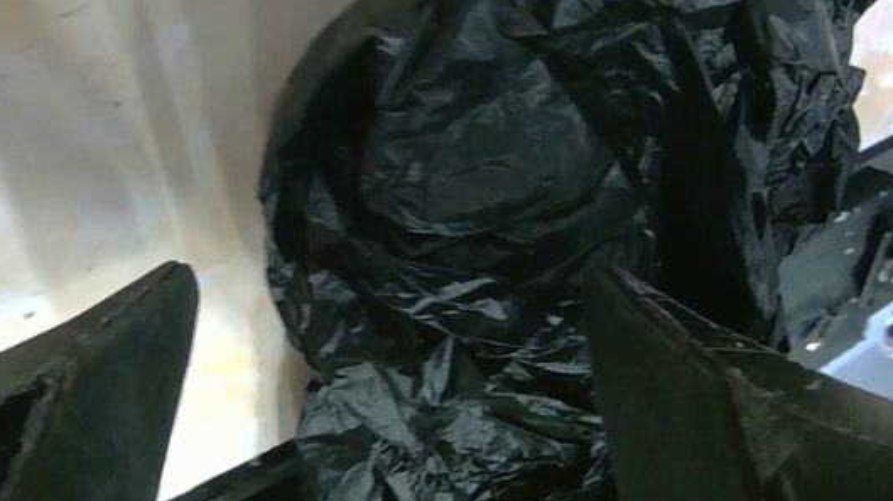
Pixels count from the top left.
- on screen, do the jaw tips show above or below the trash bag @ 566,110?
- The jaw tips appear below the trash bag @ 566,110 in the picture.
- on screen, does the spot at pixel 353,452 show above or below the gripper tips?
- In the frame, the spot at pixel 353,452 is below the gripper tips.
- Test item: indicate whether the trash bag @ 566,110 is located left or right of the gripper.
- Confirmed: right.
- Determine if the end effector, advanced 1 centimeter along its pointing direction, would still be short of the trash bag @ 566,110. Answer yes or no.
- Yes.
